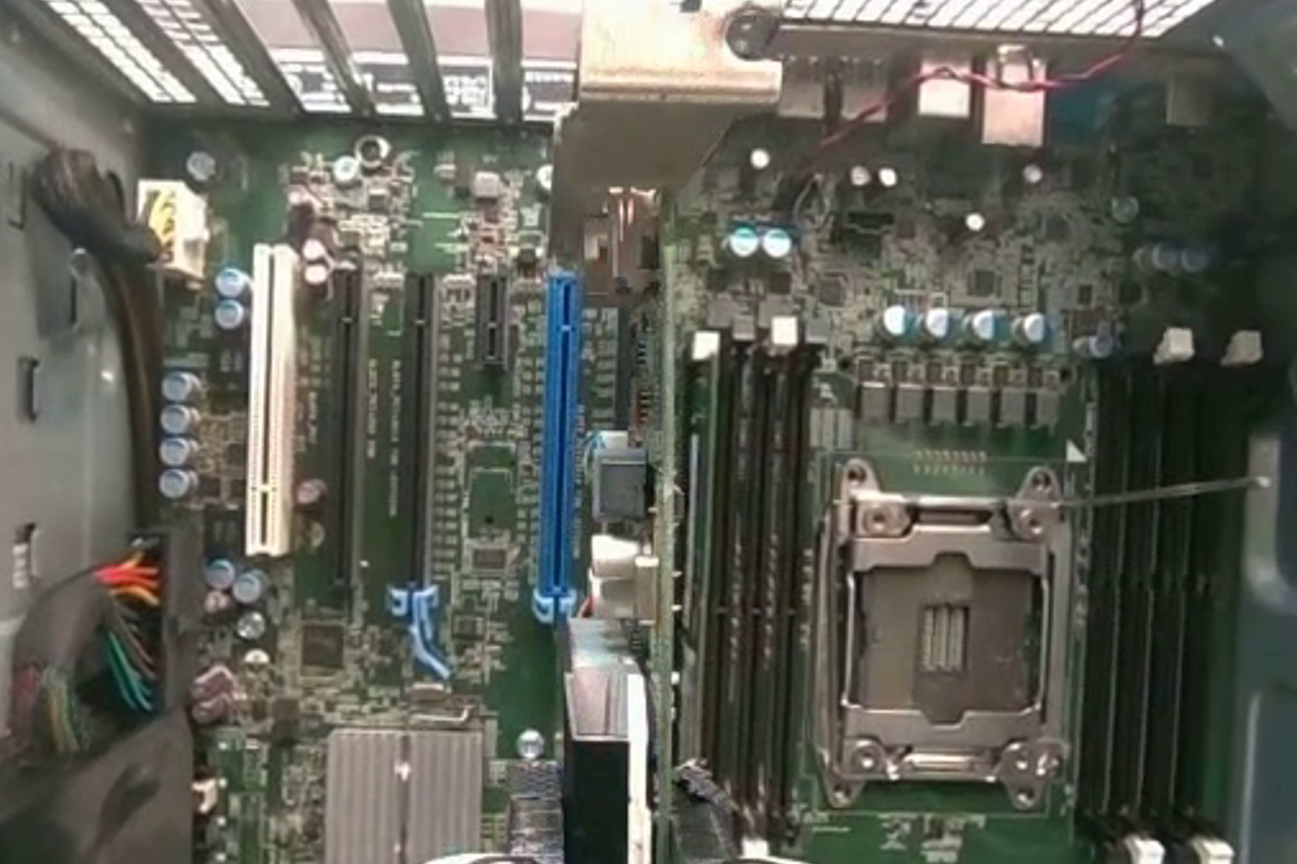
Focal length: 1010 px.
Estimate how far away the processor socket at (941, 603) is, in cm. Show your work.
Physical size ≈ 8.4 cm
Edge pixels: (937, 780), (945, 496)
Size in pixels = √((945 - 937)² + (780 - 496)²) = 284 px
Distance = focal length × physical size / size in pixels = 1010 × 8.4 / 284 = 29.9 cm
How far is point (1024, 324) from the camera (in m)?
0.29
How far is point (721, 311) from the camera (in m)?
0.29
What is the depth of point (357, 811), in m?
0.29
